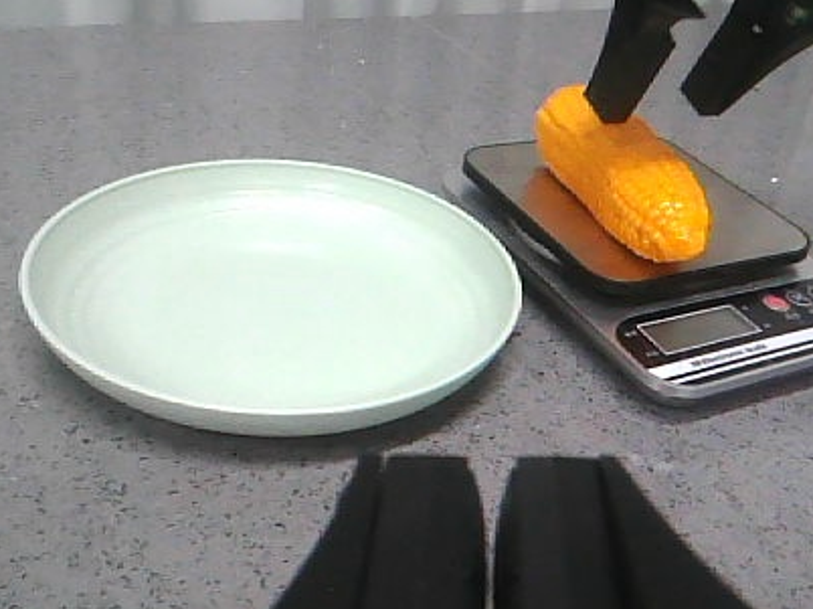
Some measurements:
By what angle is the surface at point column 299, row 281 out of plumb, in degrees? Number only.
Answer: 89
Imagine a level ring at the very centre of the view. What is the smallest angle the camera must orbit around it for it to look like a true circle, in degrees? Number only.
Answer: 58
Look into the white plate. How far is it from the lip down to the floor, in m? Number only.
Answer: 0.02
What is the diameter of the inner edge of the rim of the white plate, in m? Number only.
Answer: 0.19
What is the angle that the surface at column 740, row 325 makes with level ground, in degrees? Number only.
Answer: 2
